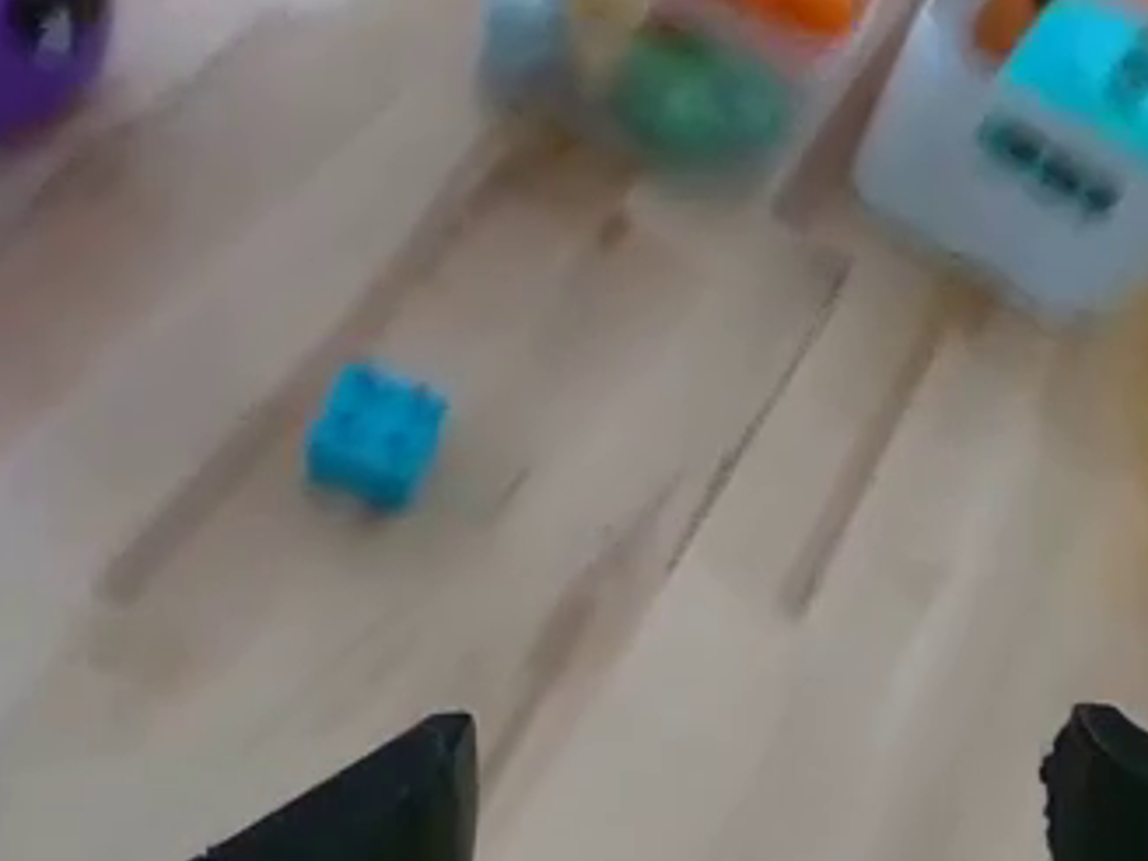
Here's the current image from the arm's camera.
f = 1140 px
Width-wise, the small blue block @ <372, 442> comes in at 33 millimetres.
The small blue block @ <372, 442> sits 325 millimetres from the camera.
